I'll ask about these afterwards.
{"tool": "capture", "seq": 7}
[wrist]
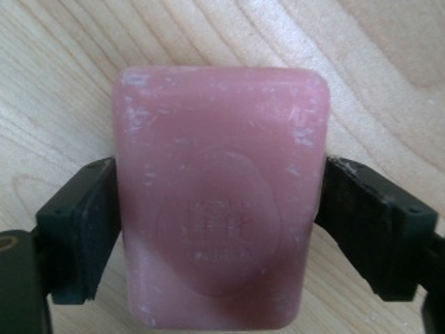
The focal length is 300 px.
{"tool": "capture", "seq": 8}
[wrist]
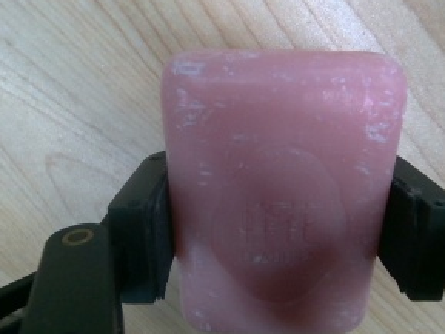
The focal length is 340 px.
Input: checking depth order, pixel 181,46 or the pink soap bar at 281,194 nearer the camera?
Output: the pink soap bar at 281,194
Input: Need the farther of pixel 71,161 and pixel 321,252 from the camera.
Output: pixel 71,161
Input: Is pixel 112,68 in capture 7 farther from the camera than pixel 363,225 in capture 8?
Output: yes
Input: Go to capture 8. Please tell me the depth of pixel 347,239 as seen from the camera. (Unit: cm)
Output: 6.7 cm
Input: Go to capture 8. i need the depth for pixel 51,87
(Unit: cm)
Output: 10.1 cm
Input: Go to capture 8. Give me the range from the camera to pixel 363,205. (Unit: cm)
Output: 6.4 cm
